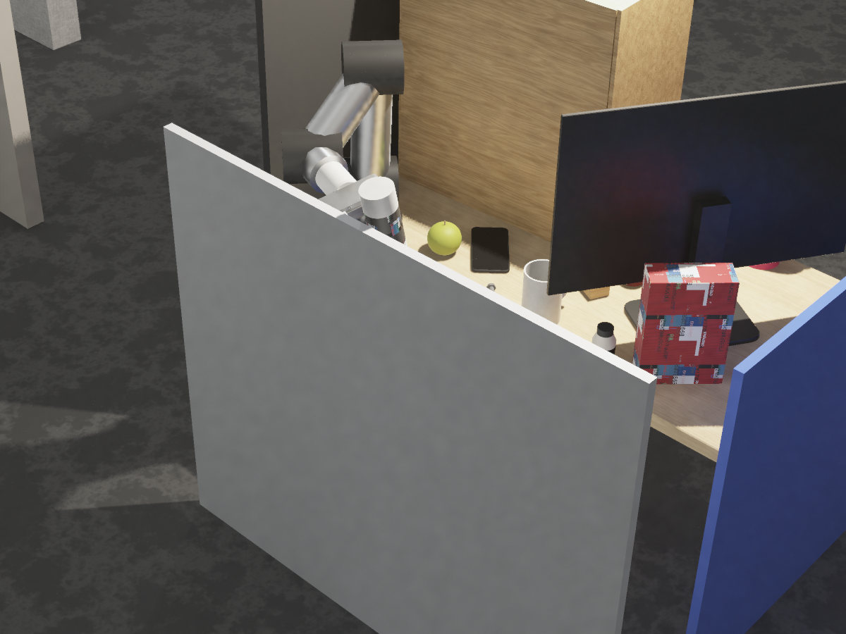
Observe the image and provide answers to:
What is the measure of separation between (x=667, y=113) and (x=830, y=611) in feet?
3.80

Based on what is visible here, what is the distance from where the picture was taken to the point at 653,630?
3.00 meters

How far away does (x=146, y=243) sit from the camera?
4.09 meters

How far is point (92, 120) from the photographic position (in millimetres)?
4635

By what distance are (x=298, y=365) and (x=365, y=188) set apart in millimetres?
437

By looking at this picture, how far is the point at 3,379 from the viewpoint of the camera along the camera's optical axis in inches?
141.97

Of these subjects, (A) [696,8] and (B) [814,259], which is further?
(A) [696,8]

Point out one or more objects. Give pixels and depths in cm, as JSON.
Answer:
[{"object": "box", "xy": [685, 321], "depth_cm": 259.1}]

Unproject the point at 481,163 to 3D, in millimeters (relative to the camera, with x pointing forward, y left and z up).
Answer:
(3058, -120, 314)

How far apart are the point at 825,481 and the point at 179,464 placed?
1.40 meters

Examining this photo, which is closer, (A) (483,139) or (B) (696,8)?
(A) (483,139)

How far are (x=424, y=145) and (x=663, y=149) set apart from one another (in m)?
0.71

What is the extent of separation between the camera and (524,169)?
299.1cm

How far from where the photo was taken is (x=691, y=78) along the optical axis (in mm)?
4929

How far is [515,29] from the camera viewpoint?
2839 millimetres

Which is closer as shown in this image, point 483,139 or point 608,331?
point 608,331

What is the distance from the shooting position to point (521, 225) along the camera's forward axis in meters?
3.07

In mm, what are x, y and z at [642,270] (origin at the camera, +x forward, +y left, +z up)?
(2710, -397, 83)
